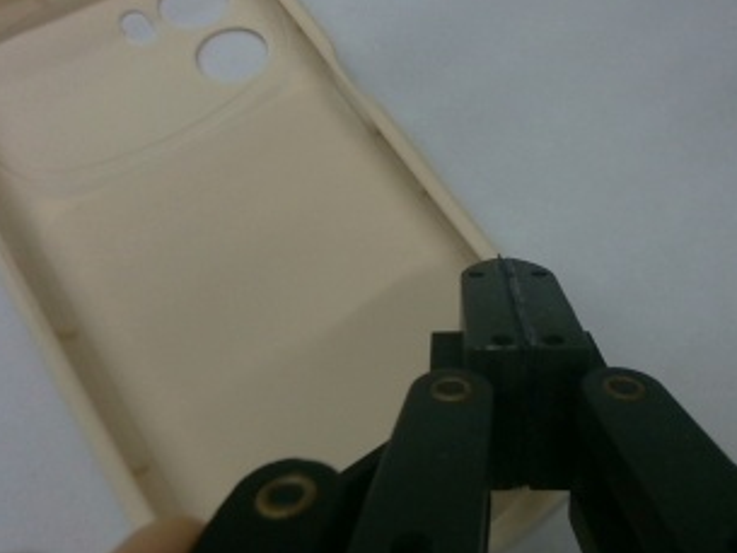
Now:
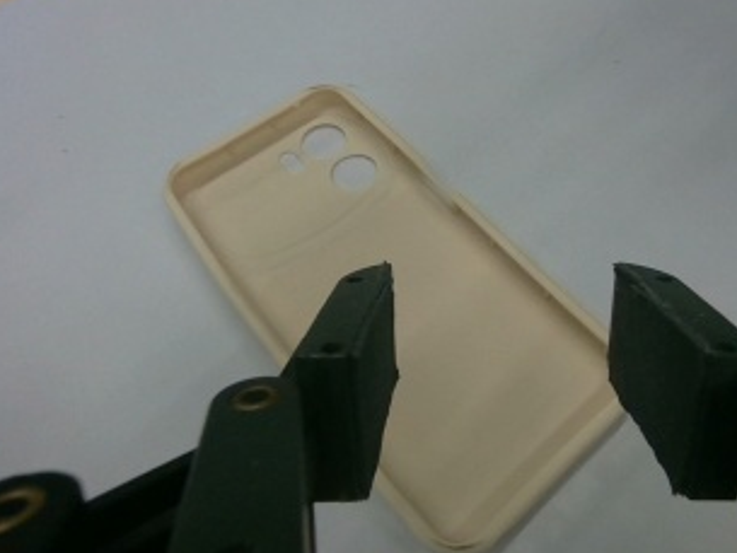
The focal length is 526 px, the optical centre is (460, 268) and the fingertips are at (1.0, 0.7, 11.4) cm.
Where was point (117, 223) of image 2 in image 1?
out of view
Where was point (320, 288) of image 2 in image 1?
[145, 230]
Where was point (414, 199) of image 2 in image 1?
[316, 104]
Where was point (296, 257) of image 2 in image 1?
[118, 175]
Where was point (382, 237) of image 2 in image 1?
[260, 156]
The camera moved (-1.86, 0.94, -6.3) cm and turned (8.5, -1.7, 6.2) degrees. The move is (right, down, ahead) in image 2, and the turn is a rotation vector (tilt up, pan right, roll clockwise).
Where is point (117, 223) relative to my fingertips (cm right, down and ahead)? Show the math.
Same point in image 1: out of view, so can't triangulate
Depth by eye: about 19.6 cm
Right of the camera = (x - centre x) * depth / focal length = (117 - 460) * 19.6 / 526 = -12.8 cm
Down from the camera = (y - centre y) * depth / focal length = (223 - 268) * 19.6 / 526 = -1.7 cm
From the fingertips = (right, down, depth) - fingertips = (-12.8, -1.7, 19.6) - (1.0, 0.7, 11.4) = (-13.8, -2.4, 8.2) cm
Is that point where the fingertips would close? no
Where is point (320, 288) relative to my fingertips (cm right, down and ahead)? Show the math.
Same point in image 1: (145, 230)
Lens distortion: small
With the camera's turn undone = (145, 230) rotated by (-8.5, 1.7, -6.2) degrees = (166, 341)
Disparity in x = 166 - 320 = -154 px
Pixels from centre = 166 - 460 = -294 px
Depth = (focal length * move right - pixels from centre * move ahead) / disparity = (526 * (-1.86) - (-294) * (-6.3)) / (-154) = (-978.36 - 1852.2) / (-154) = -2830.56 / (-154) = 18.4 cm
Right of the camera = (x - centre x) * depth / focal length = (320 - 460) * 18.4 / 526 = -4.9 cm
Down from the camera = (y - centre y) * depth / focal length = (288 - 268) * 18.4 / 526 = 0.7 cm
From the fingertips = (right, down, depth) - fingertips = (-4.9, 0.7, 18.4) - (1.0, 0.7, 11.4) = (-5.9, 0.0, 7.0) cm
Is that point where the fingertips would close? no
